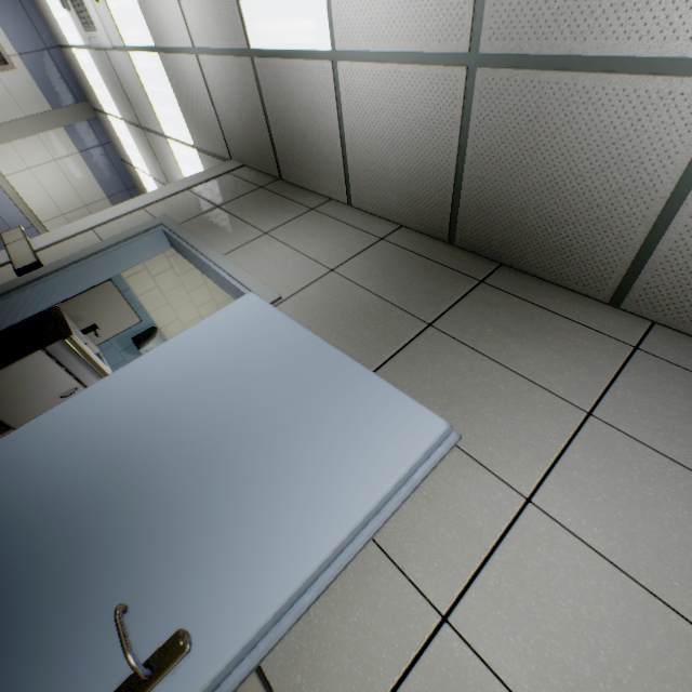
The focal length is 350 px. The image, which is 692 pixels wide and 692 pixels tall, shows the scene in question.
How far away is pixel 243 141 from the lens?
141 inches

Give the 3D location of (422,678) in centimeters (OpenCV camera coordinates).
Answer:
(21, 93, 96)

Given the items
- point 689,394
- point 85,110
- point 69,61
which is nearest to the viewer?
point 689,394

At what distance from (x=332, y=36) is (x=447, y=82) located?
0.89 metres

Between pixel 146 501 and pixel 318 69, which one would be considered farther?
pixel 318 69

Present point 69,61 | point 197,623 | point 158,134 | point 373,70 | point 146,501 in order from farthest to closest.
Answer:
1. point 69,61
2. point 158,134
3. point 373,70
4. point 146,501
5. point 197,623

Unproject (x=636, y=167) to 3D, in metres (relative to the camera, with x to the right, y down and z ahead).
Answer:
(1.19, -0.74, 1.42)

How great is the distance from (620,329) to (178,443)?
210 centimetres

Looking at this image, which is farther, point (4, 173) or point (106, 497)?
point (4, 173)

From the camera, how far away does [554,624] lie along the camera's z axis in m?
1.01

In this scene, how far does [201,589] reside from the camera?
0.99 metres

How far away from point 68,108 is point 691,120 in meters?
9.93

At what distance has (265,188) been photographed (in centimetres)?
339

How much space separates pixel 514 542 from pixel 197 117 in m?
4.96

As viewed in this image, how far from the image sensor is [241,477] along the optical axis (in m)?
1.22

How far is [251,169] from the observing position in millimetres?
3799

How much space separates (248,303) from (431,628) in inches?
66.4

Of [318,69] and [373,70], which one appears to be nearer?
[373,70]

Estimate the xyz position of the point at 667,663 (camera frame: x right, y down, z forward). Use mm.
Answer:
(864, 852, 929)

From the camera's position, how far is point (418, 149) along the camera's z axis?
2121 millimetres

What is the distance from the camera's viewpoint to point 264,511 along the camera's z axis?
1116 mm

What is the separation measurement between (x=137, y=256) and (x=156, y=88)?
294 centimetres

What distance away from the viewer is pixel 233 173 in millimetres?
3773
